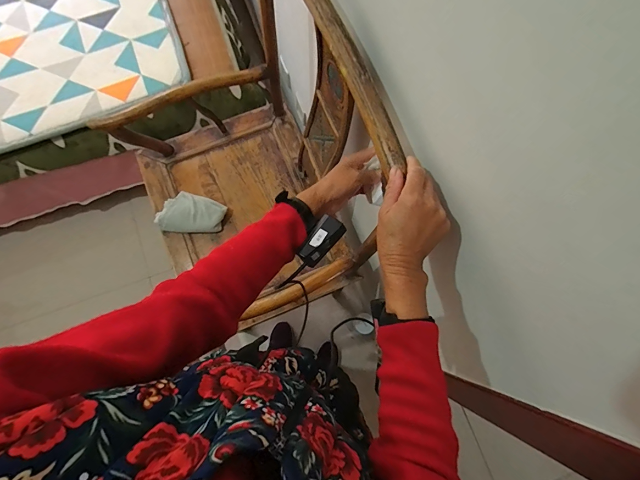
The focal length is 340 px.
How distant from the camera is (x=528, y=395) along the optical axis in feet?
1.307

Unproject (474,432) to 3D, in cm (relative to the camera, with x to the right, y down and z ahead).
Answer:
(60.7, 75.4, 132.5)

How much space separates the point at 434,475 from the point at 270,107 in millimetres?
958

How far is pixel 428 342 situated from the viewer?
0.358m

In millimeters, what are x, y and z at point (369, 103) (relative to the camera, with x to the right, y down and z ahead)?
(64, -174, 430)

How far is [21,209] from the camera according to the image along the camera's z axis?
1289 millimetres

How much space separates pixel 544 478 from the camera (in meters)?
1.282

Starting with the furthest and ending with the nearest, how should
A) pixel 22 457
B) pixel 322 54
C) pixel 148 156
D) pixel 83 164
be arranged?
pixel 83 164 > pixel 148 156 > pixel 322 54 > pixel 22 457

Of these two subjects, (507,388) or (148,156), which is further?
(148,156)

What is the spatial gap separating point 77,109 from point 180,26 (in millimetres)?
418

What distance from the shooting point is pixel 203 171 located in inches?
37.97

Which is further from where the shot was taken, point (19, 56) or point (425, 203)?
point (19, 56)

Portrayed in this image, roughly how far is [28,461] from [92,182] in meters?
1.360

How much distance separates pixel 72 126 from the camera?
1.061 m

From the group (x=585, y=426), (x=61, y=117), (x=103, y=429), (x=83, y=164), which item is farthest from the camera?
(x=83, y=164)

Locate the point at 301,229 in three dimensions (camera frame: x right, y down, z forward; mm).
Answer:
(-24, -14, 442)

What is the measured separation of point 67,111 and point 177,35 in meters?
0.418

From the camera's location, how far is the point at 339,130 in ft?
2.039

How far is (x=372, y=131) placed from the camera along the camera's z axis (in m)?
0.432

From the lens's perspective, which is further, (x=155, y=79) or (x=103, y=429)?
(x=155, y=79)

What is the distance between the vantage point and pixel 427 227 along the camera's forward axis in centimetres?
37.8

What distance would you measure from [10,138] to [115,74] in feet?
1.201

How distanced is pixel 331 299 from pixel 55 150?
1079 mm
